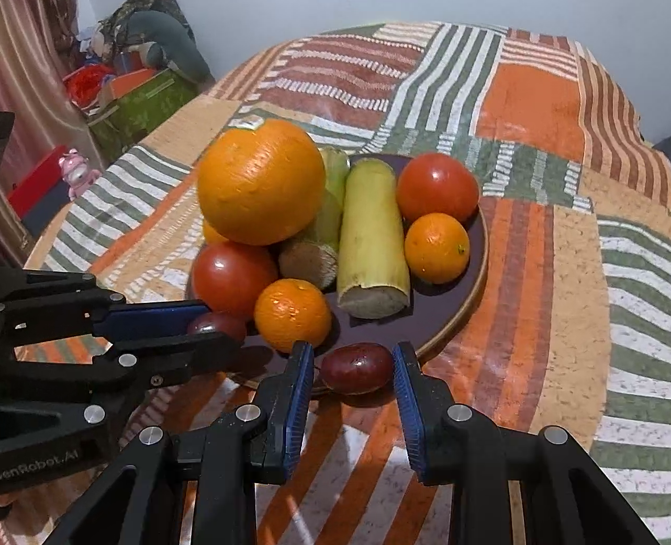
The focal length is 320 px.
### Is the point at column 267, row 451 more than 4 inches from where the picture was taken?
No

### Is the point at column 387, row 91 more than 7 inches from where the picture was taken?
Yes

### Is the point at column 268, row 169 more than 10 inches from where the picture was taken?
No

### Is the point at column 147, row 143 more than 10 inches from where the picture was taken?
Yes

